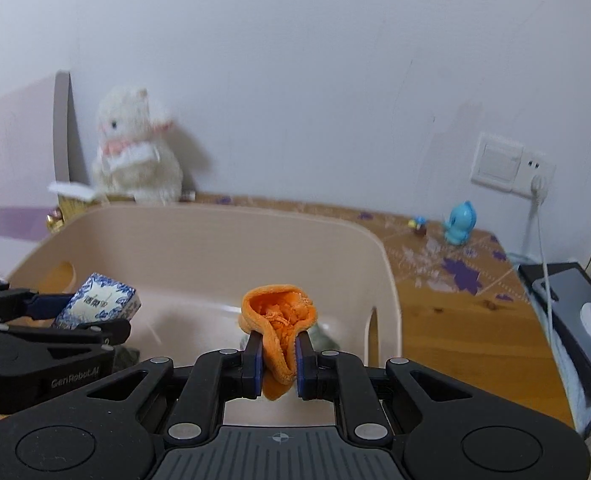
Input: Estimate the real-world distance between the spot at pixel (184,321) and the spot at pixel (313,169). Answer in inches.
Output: 13.1 inches
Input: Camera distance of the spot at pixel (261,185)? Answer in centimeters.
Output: 55.6 centimeters
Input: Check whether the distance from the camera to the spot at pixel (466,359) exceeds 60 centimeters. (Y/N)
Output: N
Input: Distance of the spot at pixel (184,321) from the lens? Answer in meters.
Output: 0.304 meters
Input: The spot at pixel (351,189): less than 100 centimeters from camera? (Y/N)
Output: Y
